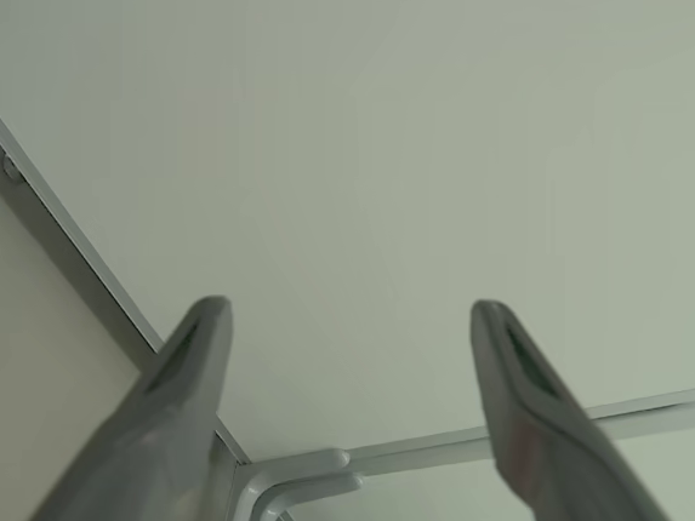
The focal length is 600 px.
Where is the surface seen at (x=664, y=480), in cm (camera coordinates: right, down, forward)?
(48.7, 33.8, 89.2)

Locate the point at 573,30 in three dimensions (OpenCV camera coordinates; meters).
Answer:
(0.195, -0.198, 0.517)

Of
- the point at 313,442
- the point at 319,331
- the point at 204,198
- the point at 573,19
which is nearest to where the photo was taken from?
the point at 573,19

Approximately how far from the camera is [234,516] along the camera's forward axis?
34.46 inches

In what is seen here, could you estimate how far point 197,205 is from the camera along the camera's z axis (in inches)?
25.42

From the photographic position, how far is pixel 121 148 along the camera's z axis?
23.95 inches

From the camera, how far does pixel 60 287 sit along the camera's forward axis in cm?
72.9

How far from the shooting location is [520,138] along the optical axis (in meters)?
0.58

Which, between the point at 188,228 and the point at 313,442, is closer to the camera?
the point at 188,228

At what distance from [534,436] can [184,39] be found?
1.780 ft

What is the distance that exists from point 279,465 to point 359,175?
1.717 feet

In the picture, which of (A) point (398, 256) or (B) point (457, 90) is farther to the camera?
(A) point (398, 256)

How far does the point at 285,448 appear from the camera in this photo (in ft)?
2.96

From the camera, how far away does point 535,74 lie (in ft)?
1.78

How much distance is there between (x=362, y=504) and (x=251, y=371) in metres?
0.36

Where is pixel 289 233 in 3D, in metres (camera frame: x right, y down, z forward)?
(-0.065, -0.031, 0.663)

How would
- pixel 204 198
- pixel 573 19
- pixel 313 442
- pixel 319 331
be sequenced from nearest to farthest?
pixel 573 19 < pixel 204 198 < pixel 319 331 < pixel 313 442

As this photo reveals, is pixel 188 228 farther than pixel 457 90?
Yes

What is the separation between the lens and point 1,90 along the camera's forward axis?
575 millimetres

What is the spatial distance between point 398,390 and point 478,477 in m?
0.24

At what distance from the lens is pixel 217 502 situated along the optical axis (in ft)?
2.98

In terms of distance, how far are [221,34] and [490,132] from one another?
269mm

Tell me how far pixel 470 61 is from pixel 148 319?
49.5 cm
